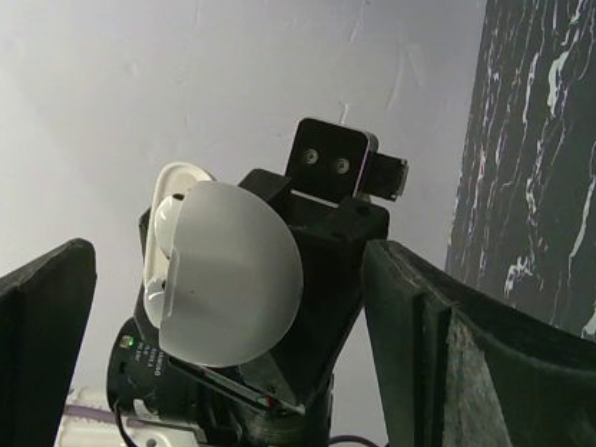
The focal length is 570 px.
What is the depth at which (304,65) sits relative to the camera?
0.669m

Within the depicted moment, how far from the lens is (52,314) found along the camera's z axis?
11.2 centimetres

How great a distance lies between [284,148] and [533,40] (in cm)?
34.4

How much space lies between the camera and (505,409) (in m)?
0.073

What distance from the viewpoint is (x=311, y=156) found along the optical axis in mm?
302

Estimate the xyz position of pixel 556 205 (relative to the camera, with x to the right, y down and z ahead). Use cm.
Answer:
(15.9, -1.1, 35.7)

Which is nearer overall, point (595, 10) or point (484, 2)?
point (595, 10)

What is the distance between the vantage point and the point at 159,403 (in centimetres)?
29.6

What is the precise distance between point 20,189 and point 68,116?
0.450 feet

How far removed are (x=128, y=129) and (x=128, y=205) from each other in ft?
0.350

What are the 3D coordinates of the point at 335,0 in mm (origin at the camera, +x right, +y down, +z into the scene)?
(44, -258, 639)

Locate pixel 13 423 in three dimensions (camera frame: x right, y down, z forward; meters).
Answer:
(-0.048, 0.034, 0.095)

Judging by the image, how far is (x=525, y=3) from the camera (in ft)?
1.501

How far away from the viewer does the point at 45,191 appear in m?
0.771

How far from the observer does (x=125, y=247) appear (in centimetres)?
78.6

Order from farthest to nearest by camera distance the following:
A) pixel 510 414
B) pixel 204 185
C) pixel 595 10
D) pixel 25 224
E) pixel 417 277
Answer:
1. pixel 25 224
2. pixel 595 10
3. pixel 204 185
4. pixel 417 277
5. pixel 510 414

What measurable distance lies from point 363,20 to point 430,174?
0.201 meters

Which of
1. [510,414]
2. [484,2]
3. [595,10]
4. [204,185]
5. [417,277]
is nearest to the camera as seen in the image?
[510,414]

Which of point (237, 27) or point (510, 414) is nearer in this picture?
point (510, 414)

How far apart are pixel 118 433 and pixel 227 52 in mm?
459

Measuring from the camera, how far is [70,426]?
39.0 cm

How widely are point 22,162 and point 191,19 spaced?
12.53 inches

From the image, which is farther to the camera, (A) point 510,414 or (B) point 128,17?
(B) point 128,17
